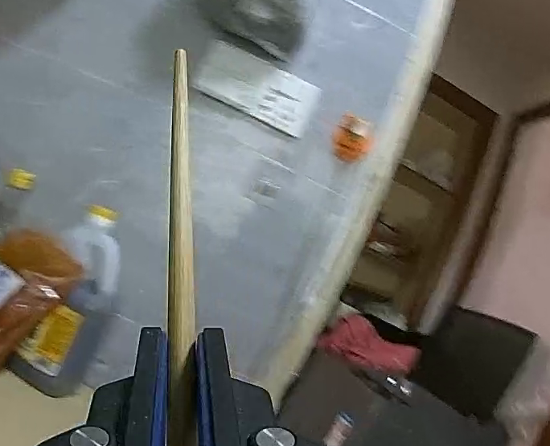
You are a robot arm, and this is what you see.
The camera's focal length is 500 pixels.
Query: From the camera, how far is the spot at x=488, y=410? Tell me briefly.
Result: Somewhere near 1.24 meters.
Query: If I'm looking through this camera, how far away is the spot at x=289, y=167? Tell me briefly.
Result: 0.72 meters from the camera.
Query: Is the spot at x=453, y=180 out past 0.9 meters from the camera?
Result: Yep
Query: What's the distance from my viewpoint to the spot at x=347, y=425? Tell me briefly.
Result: Looks like 1.18 meters.
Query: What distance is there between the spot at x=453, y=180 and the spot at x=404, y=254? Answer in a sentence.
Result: I get 0.40 meters.
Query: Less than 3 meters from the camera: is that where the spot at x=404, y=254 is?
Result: Yep
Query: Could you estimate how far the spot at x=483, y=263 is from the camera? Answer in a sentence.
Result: I'd estimate 1.86 meters.
